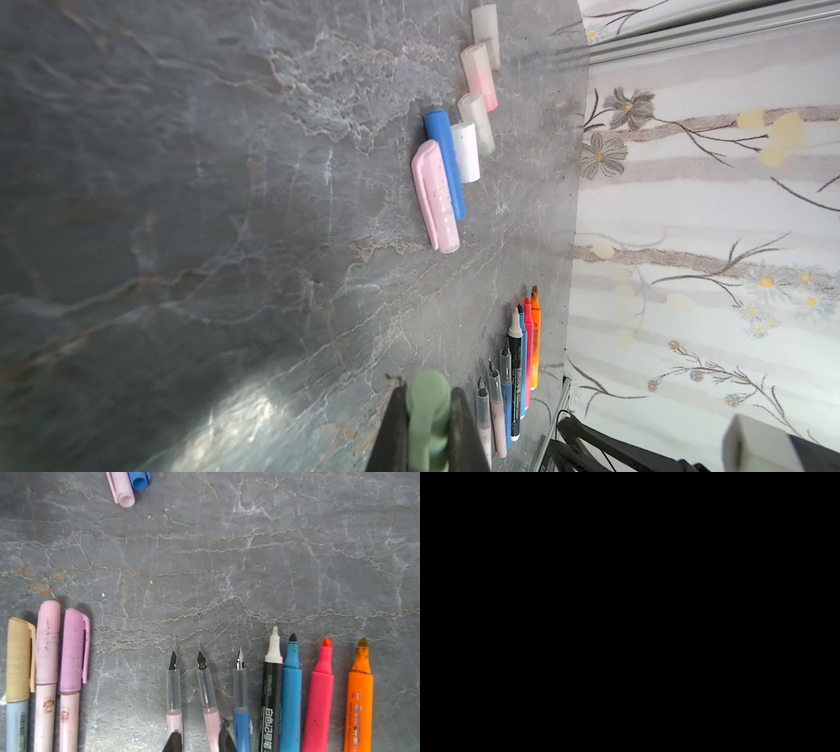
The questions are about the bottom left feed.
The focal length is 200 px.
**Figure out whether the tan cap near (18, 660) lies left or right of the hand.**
left

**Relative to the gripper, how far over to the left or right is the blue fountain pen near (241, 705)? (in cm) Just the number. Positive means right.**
+3.3

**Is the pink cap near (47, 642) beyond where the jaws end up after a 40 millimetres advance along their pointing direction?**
Yep

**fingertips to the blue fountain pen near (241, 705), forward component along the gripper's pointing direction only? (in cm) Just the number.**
4.7

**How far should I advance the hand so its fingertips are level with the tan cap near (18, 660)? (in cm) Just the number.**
5.6

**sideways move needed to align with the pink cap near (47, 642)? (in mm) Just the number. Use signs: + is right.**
-110

